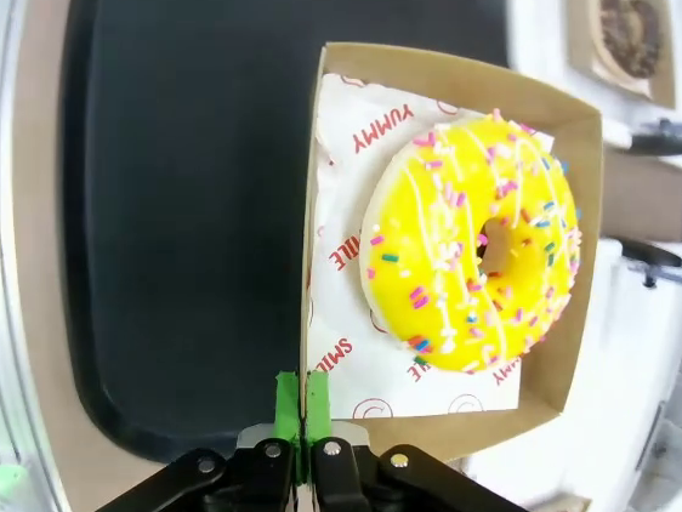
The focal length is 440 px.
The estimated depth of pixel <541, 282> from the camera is 13.4 centimeters.
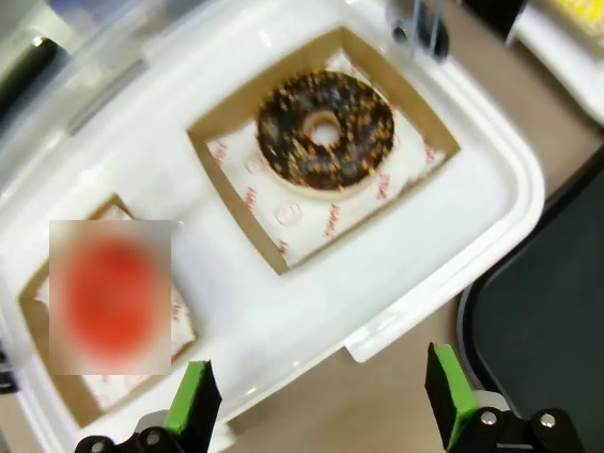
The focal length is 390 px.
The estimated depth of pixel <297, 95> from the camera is 25.5 centimeters.
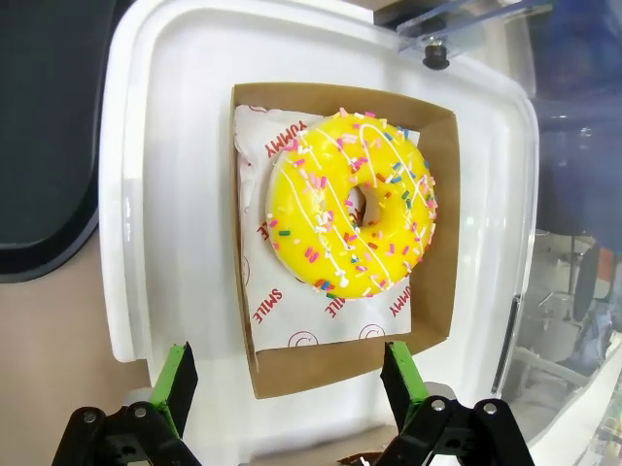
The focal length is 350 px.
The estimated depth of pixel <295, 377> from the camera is 17.3 centimeters.
